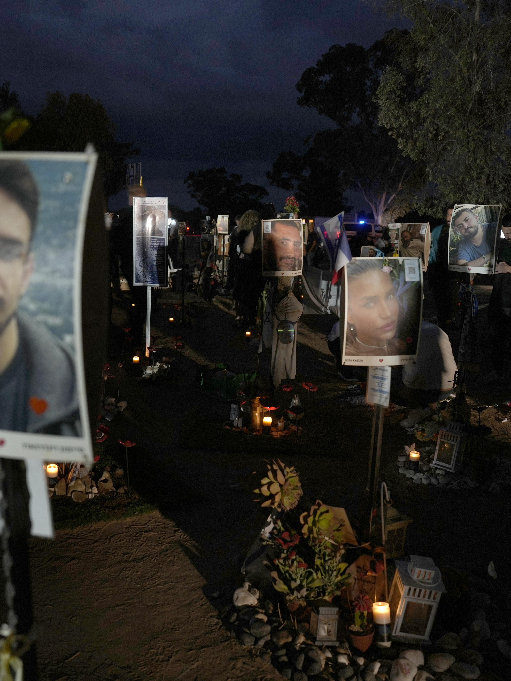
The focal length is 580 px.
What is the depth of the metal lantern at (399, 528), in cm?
360.2
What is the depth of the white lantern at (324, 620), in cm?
308.4
